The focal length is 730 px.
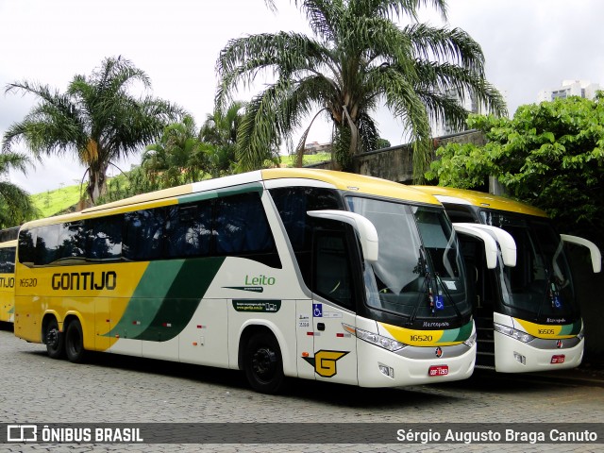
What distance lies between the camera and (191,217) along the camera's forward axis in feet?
41.6

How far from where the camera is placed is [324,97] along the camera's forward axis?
19281mm

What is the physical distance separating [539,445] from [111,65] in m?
23.8

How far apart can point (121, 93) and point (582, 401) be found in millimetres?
21517

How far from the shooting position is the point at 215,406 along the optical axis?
998cm

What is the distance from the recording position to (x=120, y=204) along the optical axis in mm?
14992

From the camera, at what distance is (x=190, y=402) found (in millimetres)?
10305

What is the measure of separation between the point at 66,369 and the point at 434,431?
352 inches

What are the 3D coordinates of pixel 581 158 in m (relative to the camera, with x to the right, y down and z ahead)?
(4.55, -1.11, 11.91)

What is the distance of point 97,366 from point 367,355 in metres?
8.07

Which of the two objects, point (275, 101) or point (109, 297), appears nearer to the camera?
point (109, 297)

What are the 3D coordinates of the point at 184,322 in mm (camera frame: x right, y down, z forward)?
(-2046, 1668, 12750)

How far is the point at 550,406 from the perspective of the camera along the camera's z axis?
1050 cm

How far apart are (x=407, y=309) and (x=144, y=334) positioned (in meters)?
6.13

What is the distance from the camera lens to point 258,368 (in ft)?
36.5

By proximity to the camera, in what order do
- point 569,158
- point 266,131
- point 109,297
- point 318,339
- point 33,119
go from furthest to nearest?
1. point 33,119
2. point 266,131
3. point 109,297
4. point 569,158
5. point 318,339

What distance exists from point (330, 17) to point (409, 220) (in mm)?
9289

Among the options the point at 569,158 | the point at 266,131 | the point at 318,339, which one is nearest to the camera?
the point at 318,339

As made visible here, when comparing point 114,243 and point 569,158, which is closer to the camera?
point 569,158

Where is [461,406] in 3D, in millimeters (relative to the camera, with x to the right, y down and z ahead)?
(2255, 2534, 10320)

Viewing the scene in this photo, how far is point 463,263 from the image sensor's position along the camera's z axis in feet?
35.2

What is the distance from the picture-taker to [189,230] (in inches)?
500
